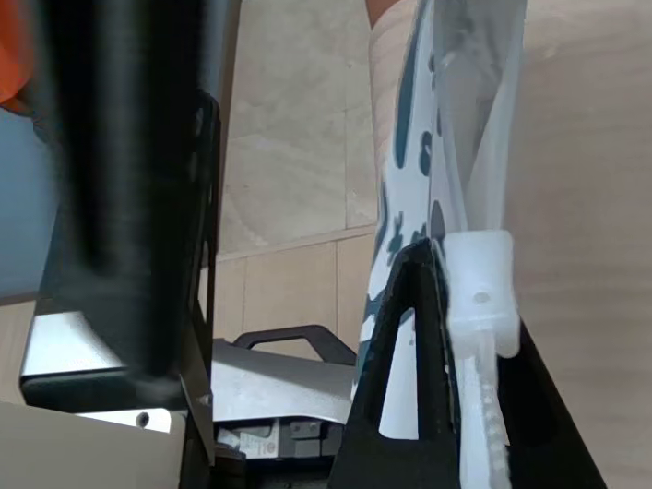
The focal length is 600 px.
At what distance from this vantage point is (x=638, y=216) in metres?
0.211

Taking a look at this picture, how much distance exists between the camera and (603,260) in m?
0.208

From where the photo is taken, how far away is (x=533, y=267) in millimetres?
218

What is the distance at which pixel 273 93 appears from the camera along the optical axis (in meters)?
1.614

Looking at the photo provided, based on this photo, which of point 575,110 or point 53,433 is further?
point 53,433

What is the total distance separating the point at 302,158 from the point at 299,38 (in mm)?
439

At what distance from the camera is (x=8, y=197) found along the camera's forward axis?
3.742 feet

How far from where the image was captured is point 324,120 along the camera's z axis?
4.865 feet

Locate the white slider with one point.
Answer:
(480, 288)

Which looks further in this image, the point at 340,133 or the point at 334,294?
the point at 340,133

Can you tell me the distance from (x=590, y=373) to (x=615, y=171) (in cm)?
8.1

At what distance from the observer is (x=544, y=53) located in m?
0.257

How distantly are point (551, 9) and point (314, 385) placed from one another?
25.20 inches

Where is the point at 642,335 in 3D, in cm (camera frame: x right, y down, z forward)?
(10.9, 3.1, 19.2)

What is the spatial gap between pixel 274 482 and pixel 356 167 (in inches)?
28.88

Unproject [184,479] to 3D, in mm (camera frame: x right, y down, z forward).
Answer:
(-105, 176, 449)

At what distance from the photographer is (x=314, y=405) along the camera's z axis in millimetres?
809

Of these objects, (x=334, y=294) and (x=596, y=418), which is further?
(x=334, y=294)
